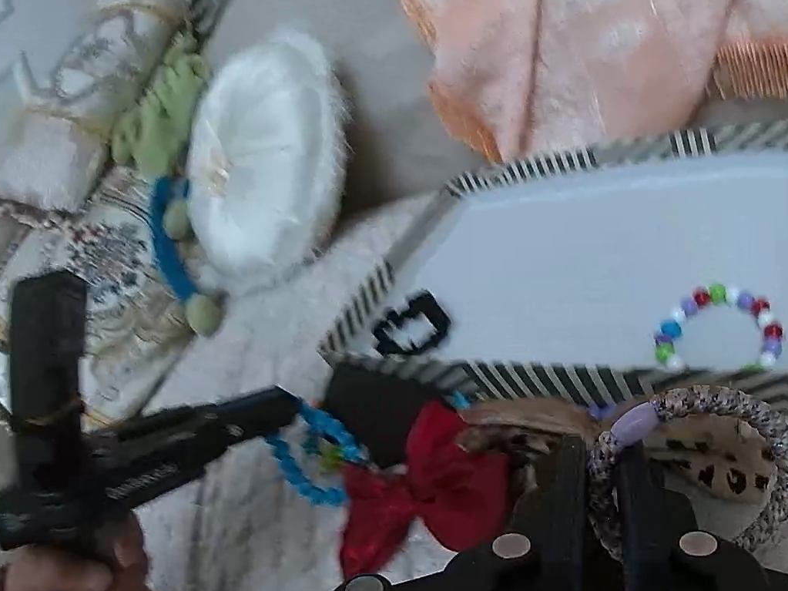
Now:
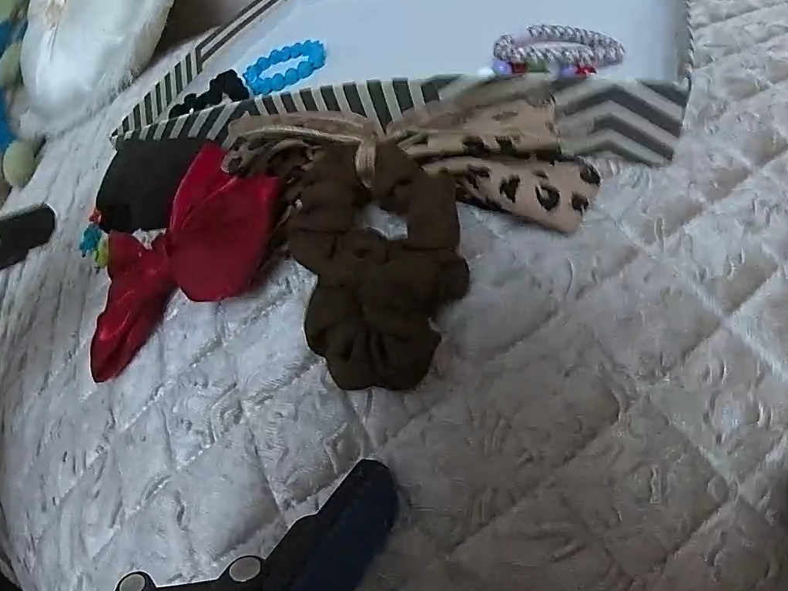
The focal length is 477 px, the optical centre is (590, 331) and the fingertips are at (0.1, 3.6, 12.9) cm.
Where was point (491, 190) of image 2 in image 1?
[691, 477]
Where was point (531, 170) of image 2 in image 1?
[722, 456]
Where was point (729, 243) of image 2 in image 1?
out of view
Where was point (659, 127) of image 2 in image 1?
out of view
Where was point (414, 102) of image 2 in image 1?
[621, 391]
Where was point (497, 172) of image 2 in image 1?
[696, 464]
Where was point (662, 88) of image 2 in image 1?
out of view
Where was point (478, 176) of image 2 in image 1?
[681, 466]
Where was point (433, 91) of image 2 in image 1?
[634, 379]
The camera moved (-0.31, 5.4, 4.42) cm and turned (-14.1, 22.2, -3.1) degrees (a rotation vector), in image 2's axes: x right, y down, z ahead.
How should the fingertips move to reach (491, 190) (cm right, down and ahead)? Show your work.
Same point in image 1: (691, 477)
Lens distortion: too large to triangulate
Depth ≈ 13.8 cm
Right of the camera ≈ -3.0 cm
Down from the camera ≈ -4.3 cm
Offset = (right, down, depth) - fingertips = (-3.0, -4.3, 13.8) - (0.1, 3.6, 12.9) = (-3.1, -7.9, 0.9) cm
Between the fingers? no
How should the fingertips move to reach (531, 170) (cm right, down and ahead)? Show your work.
Same point in image 1: (722, 456)
Lens distortion: too large to triangulate
Depth ≈ 13.9 cm
Right of the camera ≈ -1.8 cm
Down from the camera ≈ -4.9 cm
Offset = (right, down, depth) - fingertips = (-1.8, -4.9, 13.9) - (0.1, 3.6, 12.9) = (-1.9, -8.5, 1.0) cm
Between the fingers? no
